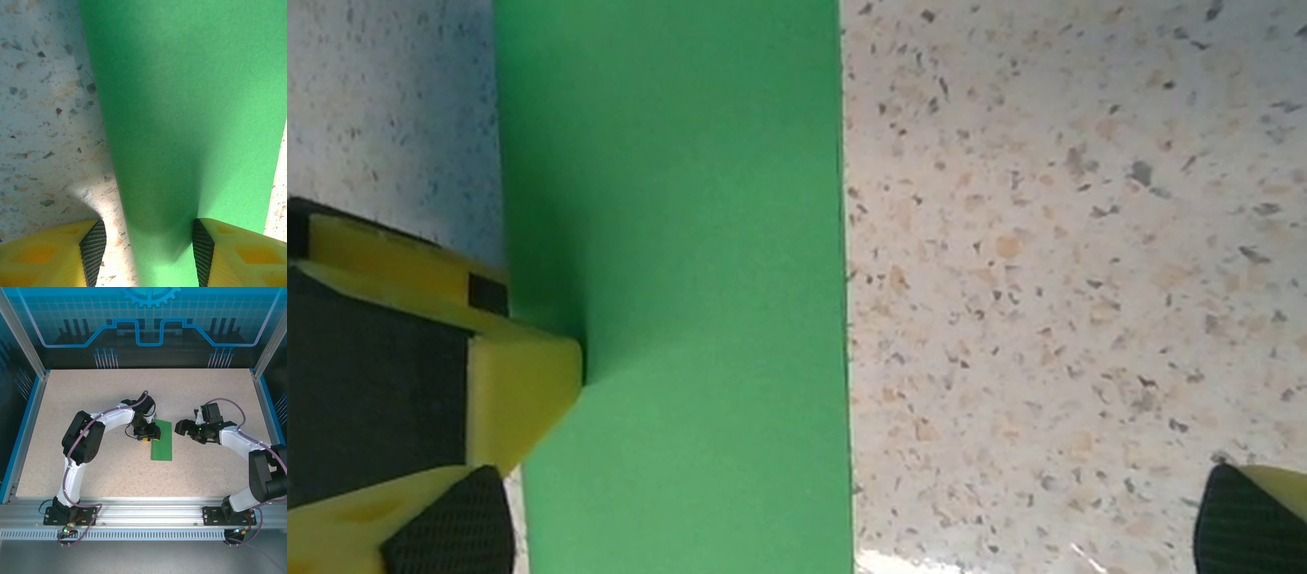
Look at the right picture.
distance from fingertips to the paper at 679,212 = 11cm
